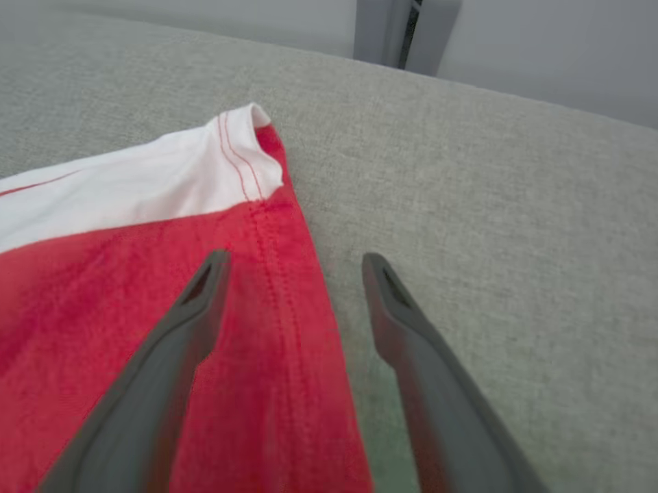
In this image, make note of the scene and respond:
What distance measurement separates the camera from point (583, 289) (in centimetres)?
11.7

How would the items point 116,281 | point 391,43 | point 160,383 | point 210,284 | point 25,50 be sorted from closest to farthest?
1. point 160,383
2. point 210,284
3. point 116,281
4. point 25,50
5. point 391,43

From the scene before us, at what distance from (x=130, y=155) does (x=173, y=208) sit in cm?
3.6

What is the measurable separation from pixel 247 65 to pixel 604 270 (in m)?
0.170

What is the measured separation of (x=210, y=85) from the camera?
0.151m

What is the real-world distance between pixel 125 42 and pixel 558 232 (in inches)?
8.67

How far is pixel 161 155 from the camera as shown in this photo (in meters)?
0.128

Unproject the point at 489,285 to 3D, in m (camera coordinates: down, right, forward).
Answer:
(0.013, 0.053, 0.116)

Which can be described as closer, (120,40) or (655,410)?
(655,410)

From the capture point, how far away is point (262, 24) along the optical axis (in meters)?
0.428

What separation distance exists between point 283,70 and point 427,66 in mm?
328

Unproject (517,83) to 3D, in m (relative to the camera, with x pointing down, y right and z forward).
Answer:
(-0.196, 0.227, 0.416)

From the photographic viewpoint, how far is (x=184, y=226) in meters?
0.117

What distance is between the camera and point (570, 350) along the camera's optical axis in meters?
0.109

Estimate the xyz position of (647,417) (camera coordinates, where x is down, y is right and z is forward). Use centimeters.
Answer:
(5.1, 9.5, 10.3)

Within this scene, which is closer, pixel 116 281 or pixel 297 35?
pixel 116 281

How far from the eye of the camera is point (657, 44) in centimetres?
32.7

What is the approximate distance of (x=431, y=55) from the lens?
0.407 meters

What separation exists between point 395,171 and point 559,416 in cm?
9.5

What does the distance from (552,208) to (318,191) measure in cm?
8.7

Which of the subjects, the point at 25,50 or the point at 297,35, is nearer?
the point at 25,50

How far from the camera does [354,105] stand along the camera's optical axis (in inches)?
5.88

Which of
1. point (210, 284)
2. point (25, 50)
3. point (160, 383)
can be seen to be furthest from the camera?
point (25, 50)
